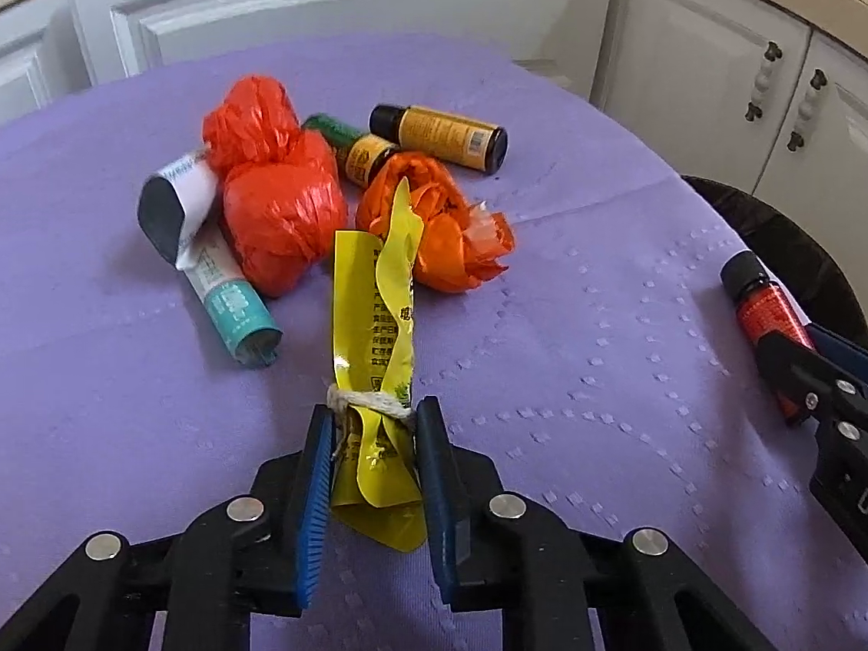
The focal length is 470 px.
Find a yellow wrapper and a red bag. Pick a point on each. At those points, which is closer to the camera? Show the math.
Yellow wrapper: at (378, 502), depth ≈ 10.0 cm
Red bag: at (284, 207), depth ≈ 14.8 cm
Depths: 10.0 < 14.8
Closer to the camera: yellow wrapper
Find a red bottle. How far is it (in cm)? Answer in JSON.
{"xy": [762, 307], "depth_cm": 13.3}
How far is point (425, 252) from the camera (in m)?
0.149
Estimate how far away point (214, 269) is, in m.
0.164
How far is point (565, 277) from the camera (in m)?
0.171
